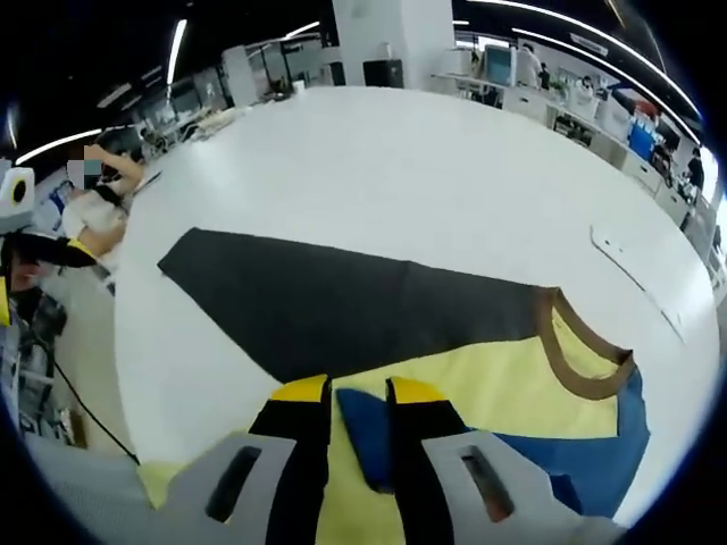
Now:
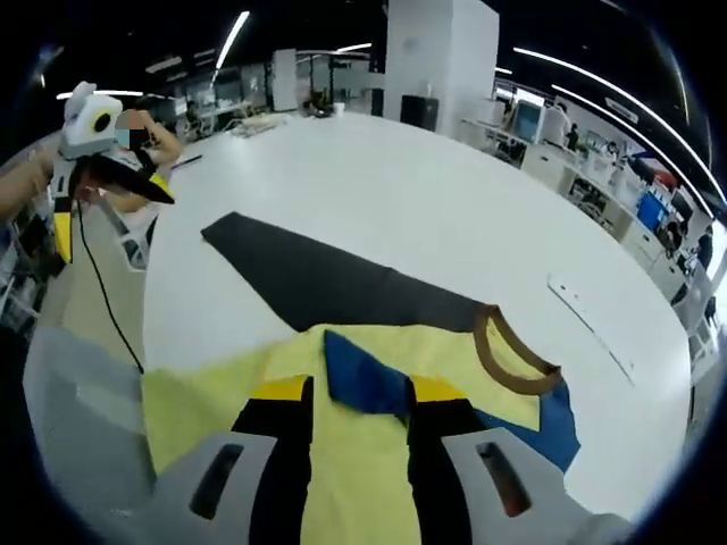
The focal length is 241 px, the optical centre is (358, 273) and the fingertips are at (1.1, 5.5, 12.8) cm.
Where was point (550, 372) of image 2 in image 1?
[623, 361]
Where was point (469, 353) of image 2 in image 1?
[541, 365]
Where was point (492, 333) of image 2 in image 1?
[560, 329]
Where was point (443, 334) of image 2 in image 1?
[506, 348]
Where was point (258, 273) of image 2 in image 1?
[232, 308]
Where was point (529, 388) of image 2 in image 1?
[606, 389]
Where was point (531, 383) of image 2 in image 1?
[606, 382]
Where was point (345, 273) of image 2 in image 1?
[350, 280]
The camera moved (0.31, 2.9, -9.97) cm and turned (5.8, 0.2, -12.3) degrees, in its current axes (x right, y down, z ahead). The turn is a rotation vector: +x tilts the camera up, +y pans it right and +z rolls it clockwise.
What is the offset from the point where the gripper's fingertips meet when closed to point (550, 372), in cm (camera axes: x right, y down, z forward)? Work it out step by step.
Match in image 1: (623, 361)
Lens distortion: too large to triangulate
Depth by eye ≈ 19.7 cm
Right of the camera ≈ 22.5 cm
Down from the camera ≈ 11.7 cm
Offset = (right, down, depth) - fingertips = (22.5, 11.7, 19.7) - (1.1, 5.5, 12.8) = (21.4, 6.2, 6.9) cm
Between the fingers? no
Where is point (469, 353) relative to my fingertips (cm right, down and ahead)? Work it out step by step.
Match in image 1: (541, 365)
Lens distortion: too large to triangulate
Depth by eye ≈ 22.9 cm
Right of the camera ≈ 11.9 cm
Down from the camera ≈ 8.6 cm
Offset = (right, down, depth) - fingertips = (11.9, 8.6, 22.9) - (1.1, 5.5, 12.8) = (10.8, 3.1, 10.1) cm
Between the fingers? no
